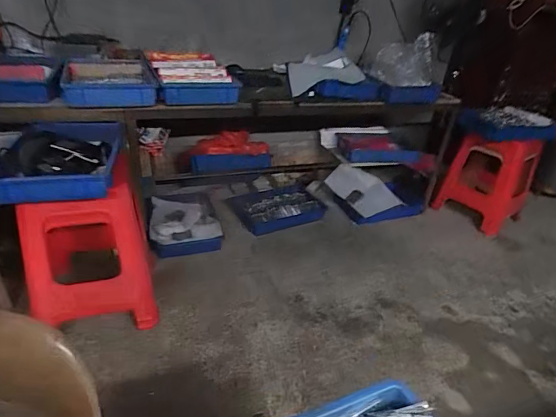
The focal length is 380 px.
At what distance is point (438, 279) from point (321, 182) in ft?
2.650

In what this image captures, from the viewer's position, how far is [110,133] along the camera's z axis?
3.943 ft

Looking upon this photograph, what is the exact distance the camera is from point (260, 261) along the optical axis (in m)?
1.563

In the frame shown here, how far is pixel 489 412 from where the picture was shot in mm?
1083

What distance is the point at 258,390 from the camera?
1.086 m

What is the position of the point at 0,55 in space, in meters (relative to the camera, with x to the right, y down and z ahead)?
(-0.941, -0.518, 1.277)

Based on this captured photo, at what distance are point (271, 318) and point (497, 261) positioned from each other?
1056 mm

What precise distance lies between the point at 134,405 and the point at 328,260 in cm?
85.2

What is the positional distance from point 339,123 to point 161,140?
95.6 centimetres

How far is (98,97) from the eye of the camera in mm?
1128

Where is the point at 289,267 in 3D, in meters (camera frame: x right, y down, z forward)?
(0.046, 0.237, 1.533)

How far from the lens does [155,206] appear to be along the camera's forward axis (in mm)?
1656

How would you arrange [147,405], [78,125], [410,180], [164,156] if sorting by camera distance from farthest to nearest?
[410,180], [164,156], [78,125], [147,405]

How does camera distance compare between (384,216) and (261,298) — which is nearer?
(261,298)

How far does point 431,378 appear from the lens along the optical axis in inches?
45.61

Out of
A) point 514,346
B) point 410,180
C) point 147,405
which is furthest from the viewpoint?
point 410,180

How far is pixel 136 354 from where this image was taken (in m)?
1.120

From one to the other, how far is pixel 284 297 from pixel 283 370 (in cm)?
29.4

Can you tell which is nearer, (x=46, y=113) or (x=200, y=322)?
(x=46, y=113)

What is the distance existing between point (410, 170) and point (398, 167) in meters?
0.068

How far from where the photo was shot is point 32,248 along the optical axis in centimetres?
101.8

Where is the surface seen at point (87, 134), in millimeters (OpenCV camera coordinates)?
(-601, -234, 1189)
